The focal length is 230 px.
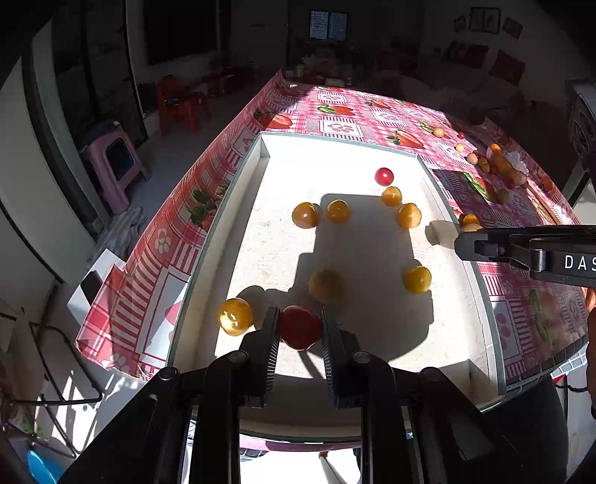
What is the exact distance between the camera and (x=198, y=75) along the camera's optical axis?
2029 mm

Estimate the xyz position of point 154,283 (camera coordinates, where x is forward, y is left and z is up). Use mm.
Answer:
(132, 99, -20)

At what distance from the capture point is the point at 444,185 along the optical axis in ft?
0.901

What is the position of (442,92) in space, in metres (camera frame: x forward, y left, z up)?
(1.158, -1.070, 1.218)

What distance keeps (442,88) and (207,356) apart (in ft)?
6.645

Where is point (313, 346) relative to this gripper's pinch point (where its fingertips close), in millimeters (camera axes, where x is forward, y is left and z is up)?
(7, -9, -23)

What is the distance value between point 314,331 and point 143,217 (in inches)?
46.87

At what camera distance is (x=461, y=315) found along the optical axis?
15.2 centimetres

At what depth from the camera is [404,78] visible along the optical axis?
69.31 inches

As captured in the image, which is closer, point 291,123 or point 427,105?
point 291,123

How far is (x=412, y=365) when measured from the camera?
5.13 inches

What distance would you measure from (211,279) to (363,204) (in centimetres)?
16.1

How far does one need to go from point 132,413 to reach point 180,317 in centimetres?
7.3

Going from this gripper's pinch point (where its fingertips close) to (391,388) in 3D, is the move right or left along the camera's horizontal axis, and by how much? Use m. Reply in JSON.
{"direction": "right", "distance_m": 0.028}

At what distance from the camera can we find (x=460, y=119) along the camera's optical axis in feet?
1.890

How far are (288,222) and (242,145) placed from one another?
0.147 meters

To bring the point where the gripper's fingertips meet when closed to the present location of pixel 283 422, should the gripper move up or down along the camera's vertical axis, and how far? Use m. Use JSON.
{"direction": "down", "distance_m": 0.062}

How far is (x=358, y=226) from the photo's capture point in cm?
20.5

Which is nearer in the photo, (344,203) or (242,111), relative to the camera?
(344,203)

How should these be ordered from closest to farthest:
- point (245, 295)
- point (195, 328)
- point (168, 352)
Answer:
point (168, 352) < point (195, 328) < point (245, 295)

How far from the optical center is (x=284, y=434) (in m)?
0.084

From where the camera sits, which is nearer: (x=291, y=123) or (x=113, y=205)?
(x=291, y=123)

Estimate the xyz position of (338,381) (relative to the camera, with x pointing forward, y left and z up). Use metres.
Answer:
(0.067, -0.013, -0.042)

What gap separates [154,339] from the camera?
120 millimetres

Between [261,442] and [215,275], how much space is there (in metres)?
0.121

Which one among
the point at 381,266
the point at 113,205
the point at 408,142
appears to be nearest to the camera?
the point at 381,266

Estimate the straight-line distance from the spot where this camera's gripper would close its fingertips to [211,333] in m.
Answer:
0.061
